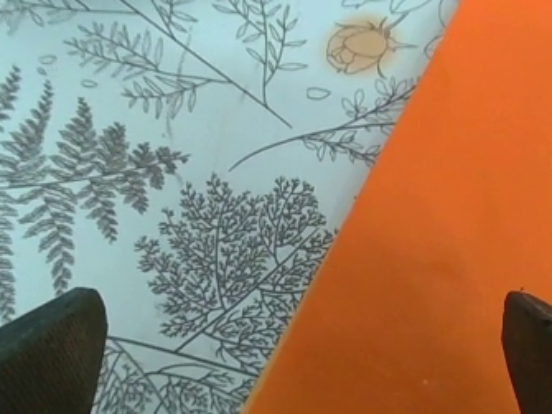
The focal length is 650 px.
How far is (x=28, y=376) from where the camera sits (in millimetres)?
111

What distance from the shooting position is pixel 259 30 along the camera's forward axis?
20.7 cm

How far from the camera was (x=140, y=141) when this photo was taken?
7.81 inches

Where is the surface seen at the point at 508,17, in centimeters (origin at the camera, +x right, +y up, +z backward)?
(7.3, 5.9, -20.0)

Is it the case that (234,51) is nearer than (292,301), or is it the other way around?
(292,301)

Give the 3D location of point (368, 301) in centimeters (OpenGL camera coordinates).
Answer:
(2.5, -2.6, -17.7)

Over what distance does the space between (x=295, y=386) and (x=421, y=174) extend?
0.070 meters

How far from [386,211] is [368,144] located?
0.022m

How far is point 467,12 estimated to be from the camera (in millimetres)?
201

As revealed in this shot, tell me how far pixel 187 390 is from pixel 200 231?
45mm

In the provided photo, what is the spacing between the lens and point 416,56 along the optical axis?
0.200 metres

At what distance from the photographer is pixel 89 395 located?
0.141 meters

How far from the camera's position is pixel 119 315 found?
18.3 centimetres

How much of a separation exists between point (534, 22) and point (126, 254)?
5.65 inches

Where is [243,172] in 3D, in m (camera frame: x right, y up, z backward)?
(-0.010, 0.010, -0.193)

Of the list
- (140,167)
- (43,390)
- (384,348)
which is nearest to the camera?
(43,390)

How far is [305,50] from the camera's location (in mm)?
203

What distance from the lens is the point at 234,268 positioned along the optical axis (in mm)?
184

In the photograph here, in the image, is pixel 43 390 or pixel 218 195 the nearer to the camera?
pixel 43 390

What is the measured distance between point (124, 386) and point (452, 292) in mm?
94

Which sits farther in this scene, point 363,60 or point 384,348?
point 363,60

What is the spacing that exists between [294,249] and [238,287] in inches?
0.75

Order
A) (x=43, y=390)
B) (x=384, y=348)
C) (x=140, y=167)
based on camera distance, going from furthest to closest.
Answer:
(x=140, y=167) → (x=384, y=348) → (x=43, y=390)
